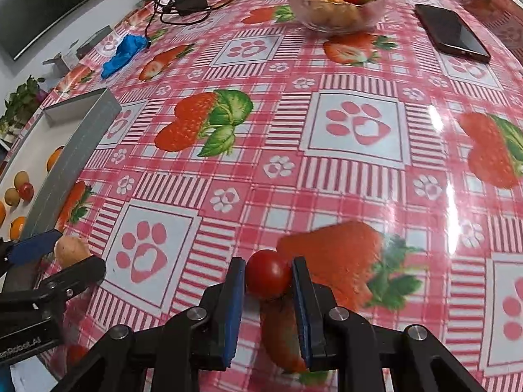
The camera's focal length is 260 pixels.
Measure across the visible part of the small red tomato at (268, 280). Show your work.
True size ≈ 2.3 cm
Edges: (268, 249), (268, 299)
Apparent size = 299 - 249 = 50 px
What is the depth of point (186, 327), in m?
0.067
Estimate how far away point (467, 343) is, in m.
0.088
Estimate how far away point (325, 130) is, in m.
0.175
